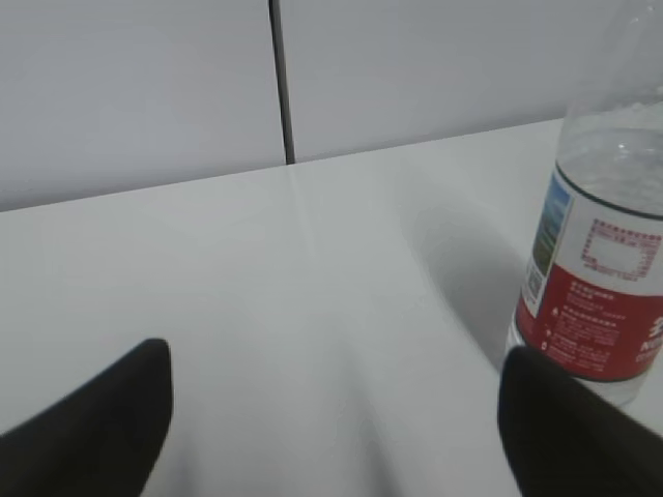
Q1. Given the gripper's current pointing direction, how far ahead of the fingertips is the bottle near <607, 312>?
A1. 7.5 centimetres.

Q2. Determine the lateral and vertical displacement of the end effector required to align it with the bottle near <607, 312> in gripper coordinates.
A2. Right: 10.5 centimetres, then down: 2.9 centimetres.

